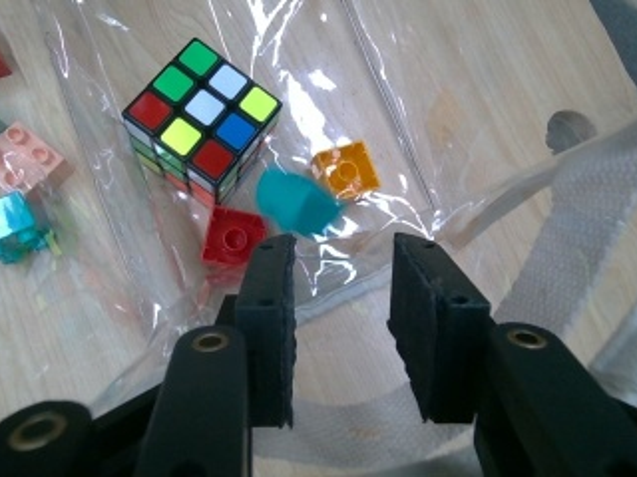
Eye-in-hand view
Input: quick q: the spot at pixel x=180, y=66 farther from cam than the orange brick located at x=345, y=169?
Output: nope
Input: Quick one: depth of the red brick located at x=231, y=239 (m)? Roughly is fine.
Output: Somewhere near 0.24 meters.
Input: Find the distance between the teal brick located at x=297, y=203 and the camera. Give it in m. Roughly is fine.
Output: Maybe 0.24 meters.
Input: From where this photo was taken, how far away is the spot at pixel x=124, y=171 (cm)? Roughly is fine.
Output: Around 25 centimeters.
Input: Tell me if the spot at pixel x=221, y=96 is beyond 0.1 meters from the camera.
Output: yep
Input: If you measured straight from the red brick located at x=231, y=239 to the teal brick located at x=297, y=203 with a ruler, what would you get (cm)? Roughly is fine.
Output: My estimate is 4 centimeters.
